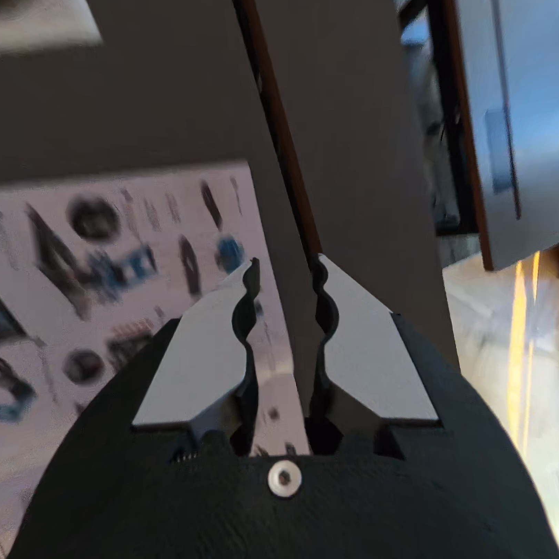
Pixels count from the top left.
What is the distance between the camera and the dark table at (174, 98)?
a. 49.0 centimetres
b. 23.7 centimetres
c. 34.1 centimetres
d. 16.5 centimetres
b. 23.7 centimetres

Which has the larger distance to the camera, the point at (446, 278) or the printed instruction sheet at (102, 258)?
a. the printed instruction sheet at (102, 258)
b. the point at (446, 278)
b. the point at (446, 278)

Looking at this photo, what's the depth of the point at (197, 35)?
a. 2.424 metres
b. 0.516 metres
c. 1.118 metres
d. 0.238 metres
d. 0.238 metres

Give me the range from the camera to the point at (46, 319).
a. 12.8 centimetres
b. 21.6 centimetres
b. 21.6 centimetres

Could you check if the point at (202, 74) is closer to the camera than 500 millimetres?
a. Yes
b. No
a. Yes

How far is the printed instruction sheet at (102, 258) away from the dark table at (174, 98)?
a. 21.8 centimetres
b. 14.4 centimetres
b. 14.4 centimetres

